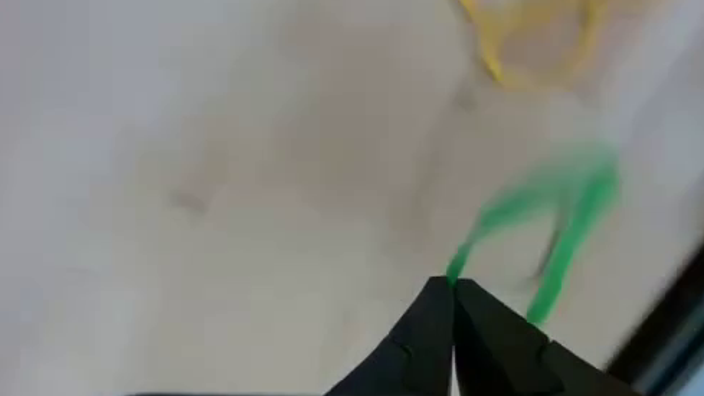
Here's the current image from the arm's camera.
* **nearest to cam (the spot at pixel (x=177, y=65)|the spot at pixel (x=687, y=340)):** the spot at pixel (x=177, y=65)
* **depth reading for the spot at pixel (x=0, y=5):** 11.0 cm
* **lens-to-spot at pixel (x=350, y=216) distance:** 12.8 cm
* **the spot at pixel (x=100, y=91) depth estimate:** 11.6 cm
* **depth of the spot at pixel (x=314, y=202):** 12.6 cm
